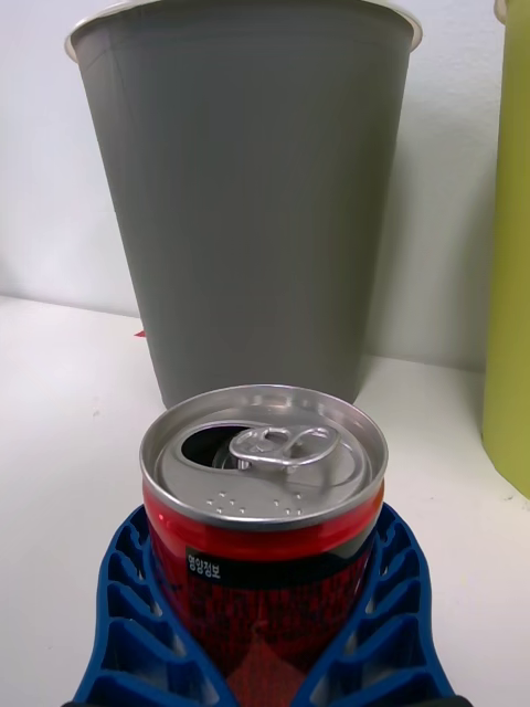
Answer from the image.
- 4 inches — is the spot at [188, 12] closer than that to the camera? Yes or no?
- No.
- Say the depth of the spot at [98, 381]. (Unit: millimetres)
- About 371 millimetres.
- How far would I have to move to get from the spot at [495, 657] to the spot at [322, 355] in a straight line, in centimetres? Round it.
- About 17 centimetres.
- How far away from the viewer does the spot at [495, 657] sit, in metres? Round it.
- About 0.15 metres.
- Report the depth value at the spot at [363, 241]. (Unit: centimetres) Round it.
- About 26 centimetres.
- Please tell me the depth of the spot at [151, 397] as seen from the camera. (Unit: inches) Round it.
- About 13 inches.
